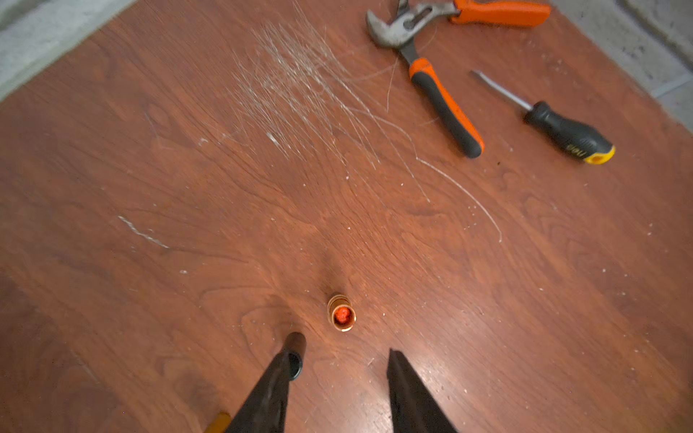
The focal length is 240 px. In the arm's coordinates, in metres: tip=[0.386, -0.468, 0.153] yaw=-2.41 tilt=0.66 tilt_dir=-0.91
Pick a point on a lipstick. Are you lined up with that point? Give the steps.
Lipstick: at (341, 314)
Where the gripper would land if lowered straight down: (334, 318)
Offset right in the picture ≈ 0.006 m
Offset up in the picture ≈ 0.002 m
Picture right, in the arm's axes = (cos(yaw), sin(yaw)) = (cos(-2.41), sin(-2.41)) = (-0.744, -0.668)
Picture up, in the arm's axes = (-sin(yaw), cos(yaw)) = (0.668, -0.744)
Move = offset right × picture right + offset up × picture up = 0.006 × (-0.744, -0.668) + 0.002 × (0.668, -0.744) = (-0.003, -0.005) m
New position = tip + move = (0.386, -0.468) + (-0.003, -0.005) = (0.383, -0.473) m
Length of the move = √((-0.003)² + (-0.005)²) = 0.006 m
Lined up (within 0.02 m)? 0.006 < 0.02, so yes
